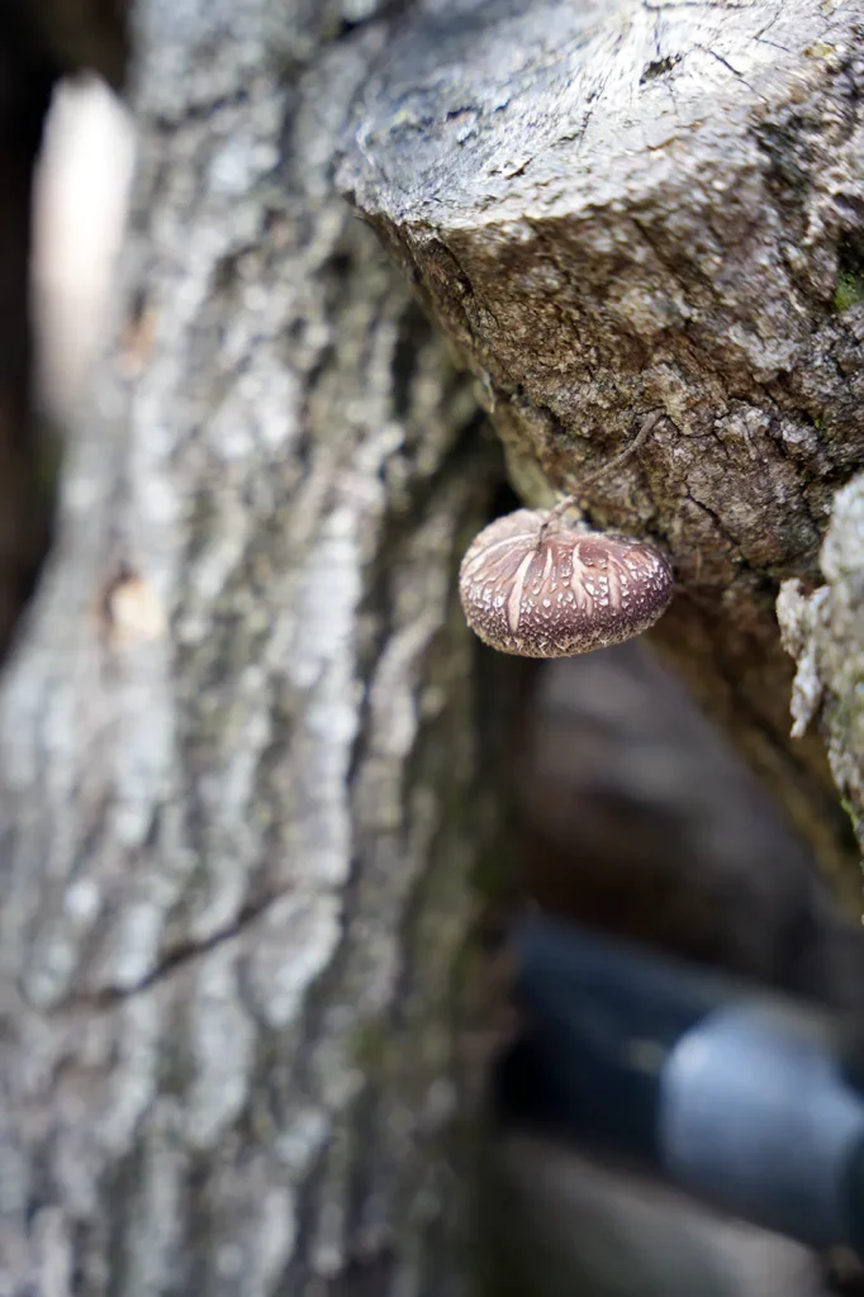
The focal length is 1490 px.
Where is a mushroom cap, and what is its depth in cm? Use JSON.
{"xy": [558, 587], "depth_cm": 27.3}
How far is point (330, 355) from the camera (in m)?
0.374
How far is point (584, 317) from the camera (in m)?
0.271
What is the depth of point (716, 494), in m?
0.287
